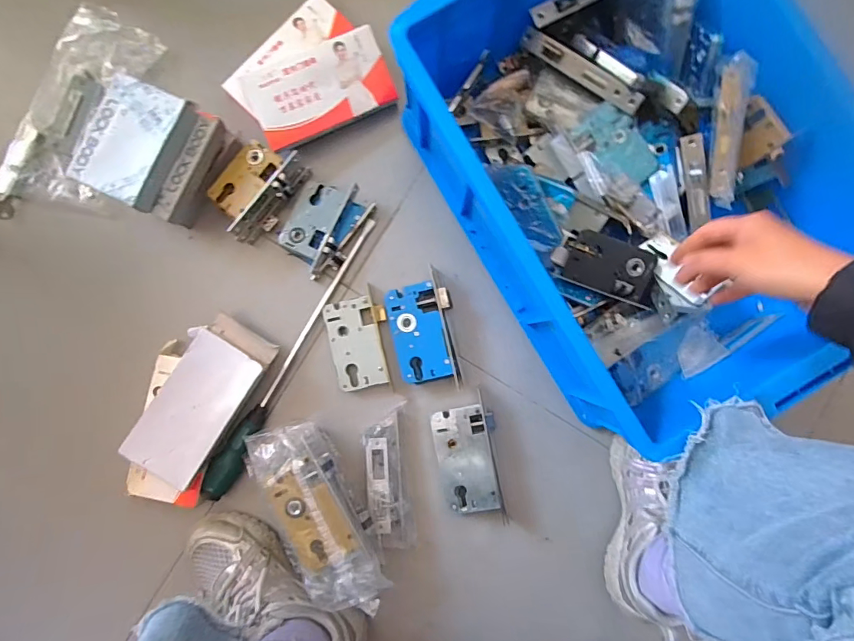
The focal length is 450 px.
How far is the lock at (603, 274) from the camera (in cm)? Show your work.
Edges: (555, 248), (654, 285)
Physical size across the view ≈ 12.3 cm
Size in the image = sqrt((654 - 555)^2 + (285 - 248)^2) = 106 px
Depth = focal length * physical size / size in the image = 450 * 12.3 / 106 = 52.2 cm
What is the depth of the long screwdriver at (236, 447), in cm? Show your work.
Edges: (373, 229), (201, 497)
Physical size across the view ≈ 39.6 cm
Size in the image = sqrt((373 - 201)^2 + (497 - 229)^2) = 318 px
Depth = focal length * physical size / size in the image = 450 * 39.6 / 318 = 56.0 cm
